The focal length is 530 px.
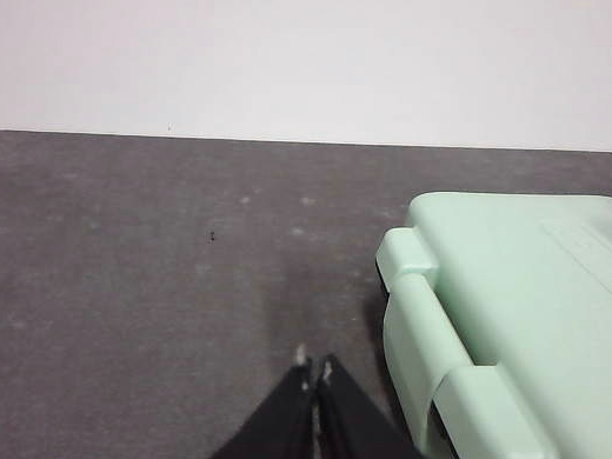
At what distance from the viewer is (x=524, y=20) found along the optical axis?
67.8 cm

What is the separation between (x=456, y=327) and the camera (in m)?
0.254

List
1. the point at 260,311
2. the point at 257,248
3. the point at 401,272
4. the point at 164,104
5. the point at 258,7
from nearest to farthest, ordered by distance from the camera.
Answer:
the point at 401,272
the point at 260,311
the point at 257,248
the point at 258,7
the point at 164,104

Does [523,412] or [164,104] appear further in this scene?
[164,104]

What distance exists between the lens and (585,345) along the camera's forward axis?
216 mm

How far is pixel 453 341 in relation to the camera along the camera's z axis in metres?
0.234

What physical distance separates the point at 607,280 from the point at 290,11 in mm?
503

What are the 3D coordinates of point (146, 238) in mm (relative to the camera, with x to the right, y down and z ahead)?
(-134, 8, 455)

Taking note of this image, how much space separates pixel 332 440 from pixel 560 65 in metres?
0.738

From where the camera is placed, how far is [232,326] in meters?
0.355

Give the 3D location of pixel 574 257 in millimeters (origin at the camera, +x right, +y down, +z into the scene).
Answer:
(144, 15, 284)

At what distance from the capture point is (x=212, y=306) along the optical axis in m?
0.374

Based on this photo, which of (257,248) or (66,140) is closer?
(257,248)

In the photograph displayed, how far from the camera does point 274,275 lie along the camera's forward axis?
416 millimetres

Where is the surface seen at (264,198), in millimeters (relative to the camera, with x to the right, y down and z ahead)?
(-43, -32, 547)

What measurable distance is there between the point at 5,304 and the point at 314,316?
0.678 feet

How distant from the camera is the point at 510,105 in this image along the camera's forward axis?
0.730 m

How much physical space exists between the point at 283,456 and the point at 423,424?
16.0cm

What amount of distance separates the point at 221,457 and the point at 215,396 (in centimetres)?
22.2

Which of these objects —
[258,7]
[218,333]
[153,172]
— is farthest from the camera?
[258,7]

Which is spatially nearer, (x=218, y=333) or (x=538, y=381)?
(x=538, y=381)

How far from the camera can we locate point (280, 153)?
674 mm
